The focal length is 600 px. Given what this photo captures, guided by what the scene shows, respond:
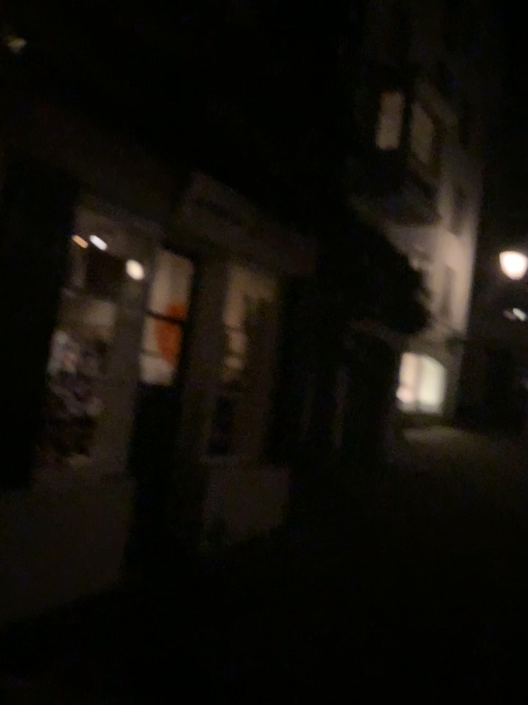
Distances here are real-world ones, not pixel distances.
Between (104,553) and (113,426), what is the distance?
2.65 ft

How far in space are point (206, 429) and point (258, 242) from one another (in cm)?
155

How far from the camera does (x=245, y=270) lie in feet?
15.7

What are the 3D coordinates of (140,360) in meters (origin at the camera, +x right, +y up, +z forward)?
(-0.88, -0.11, 4.28)

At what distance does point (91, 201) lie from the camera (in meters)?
3.52

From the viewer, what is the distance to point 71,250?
134 inches

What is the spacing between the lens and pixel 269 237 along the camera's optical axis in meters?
4.76

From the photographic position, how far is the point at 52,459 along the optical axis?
3.49 meters

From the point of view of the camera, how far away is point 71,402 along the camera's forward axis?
3.79m

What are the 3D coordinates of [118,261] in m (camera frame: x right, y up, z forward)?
(-0.93, 0.54, 3.84)

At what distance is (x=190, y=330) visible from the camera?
4.72 metres

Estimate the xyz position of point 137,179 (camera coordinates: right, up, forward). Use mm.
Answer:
(-786, 1037, 3730)

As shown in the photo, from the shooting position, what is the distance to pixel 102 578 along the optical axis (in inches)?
148

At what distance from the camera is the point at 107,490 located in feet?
12.6
